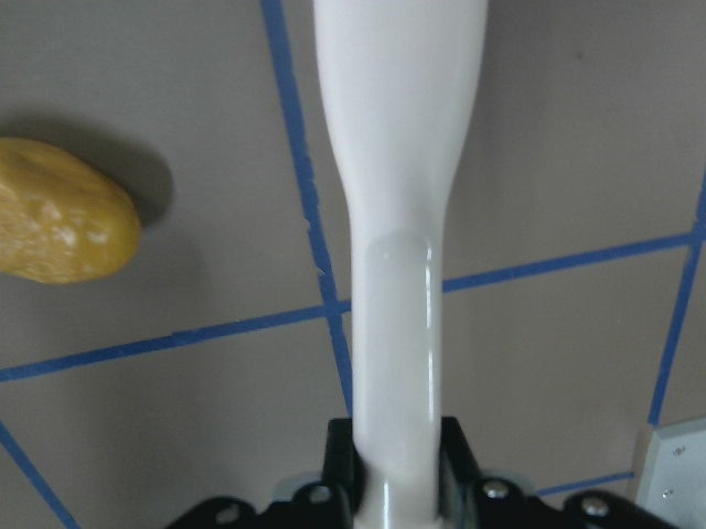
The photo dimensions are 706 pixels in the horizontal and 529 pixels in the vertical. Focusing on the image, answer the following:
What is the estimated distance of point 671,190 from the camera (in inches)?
12.21

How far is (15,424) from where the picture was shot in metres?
0.344

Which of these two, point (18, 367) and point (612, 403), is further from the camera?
point (612, 403)

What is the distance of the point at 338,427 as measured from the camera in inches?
5.92

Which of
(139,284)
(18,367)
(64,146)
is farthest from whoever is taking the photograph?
(18,367)

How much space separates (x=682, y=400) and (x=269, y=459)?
33.3 cm

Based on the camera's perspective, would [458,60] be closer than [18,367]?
Yes

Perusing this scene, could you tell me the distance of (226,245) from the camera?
0.293 m

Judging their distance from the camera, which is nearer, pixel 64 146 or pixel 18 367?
pixel 64 146

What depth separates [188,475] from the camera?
389 millimetres

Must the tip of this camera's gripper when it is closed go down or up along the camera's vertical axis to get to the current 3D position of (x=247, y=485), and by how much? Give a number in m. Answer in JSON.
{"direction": "down", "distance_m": 0.118}

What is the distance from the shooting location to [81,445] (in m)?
0.361

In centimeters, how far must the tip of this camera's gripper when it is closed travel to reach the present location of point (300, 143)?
16.8

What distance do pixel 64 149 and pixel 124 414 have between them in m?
0.188

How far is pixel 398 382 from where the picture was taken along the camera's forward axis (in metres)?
0.131

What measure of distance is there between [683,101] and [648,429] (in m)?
0.277

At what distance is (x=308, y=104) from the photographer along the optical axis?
25.8 cm

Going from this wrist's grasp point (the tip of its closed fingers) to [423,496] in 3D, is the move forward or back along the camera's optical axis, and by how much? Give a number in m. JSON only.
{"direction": "back", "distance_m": 0.025}

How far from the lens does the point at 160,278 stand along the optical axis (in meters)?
0.299

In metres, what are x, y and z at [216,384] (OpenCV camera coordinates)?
(-0.097, 0.083, 0.346)

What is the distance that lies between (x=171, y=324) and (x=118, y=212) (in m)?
0.099

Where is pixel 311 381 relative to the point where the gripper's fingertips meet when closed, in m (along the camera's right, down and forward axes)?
(-0.044, 0.024, 0.195)

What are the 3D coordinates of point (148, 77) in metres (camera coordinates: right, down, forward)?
(-0.101, -0.088, 0.243)

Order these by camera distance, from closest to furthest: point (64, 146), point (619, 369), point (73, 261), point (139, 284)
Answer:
point (73, 261) < point (64, 146) < point (139, 284) < point (619, 369)

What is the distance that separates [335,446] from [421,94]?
3.69 inches

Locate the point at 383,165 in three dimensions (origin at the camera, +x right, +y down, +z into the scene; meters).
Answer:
(0.006, -0.023, 0.123)

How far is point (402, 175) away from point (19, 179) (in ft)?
0.611
